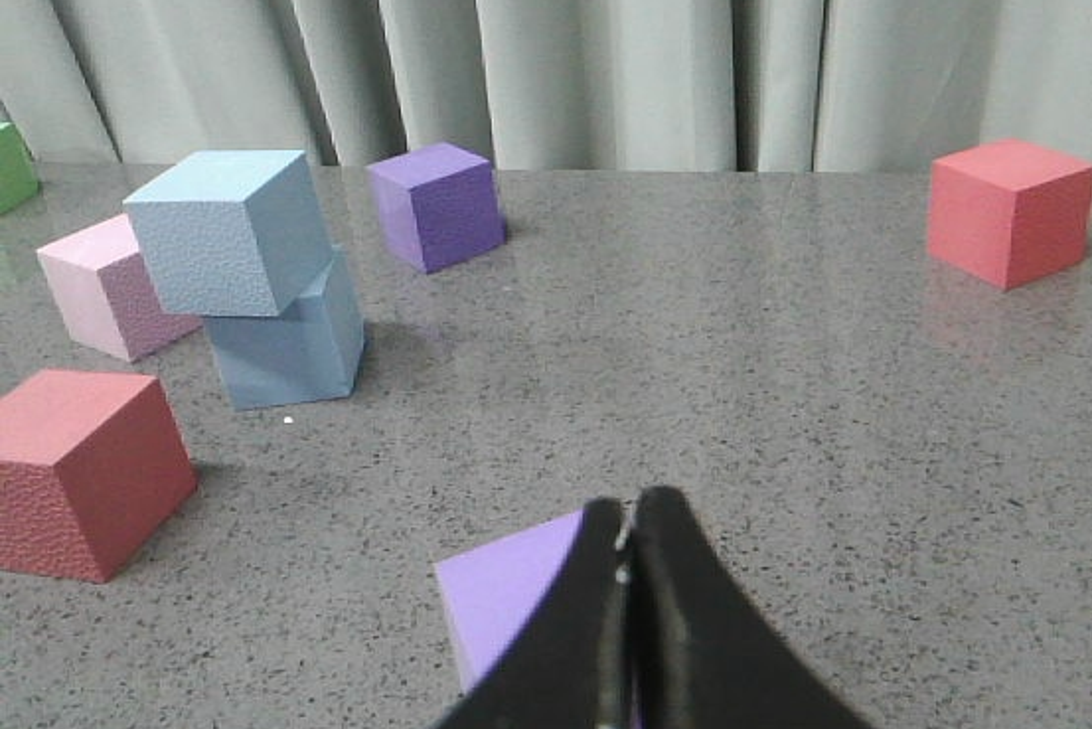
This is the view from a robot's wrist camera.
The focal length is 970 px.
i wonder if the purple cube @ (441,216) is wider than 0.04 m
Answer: yes
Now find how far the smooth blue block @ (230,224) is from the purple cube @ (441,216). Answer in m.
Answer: 0.191 m
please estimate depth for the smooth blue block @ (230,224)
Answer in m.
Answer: 0.433 m
